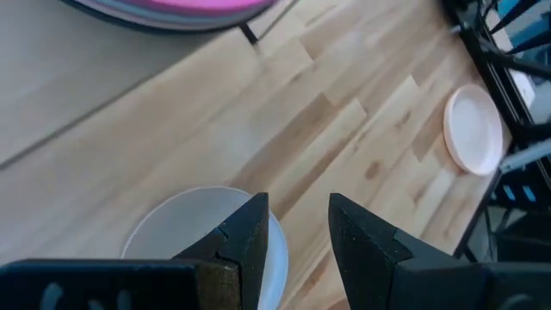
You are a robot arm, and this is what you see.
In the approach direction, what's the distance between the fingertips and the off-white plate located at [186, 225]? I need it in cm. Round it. 17cm.
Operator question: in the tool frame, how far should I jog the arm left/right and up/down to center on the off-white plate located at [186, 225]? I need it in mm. 113mm left; 124mm down.
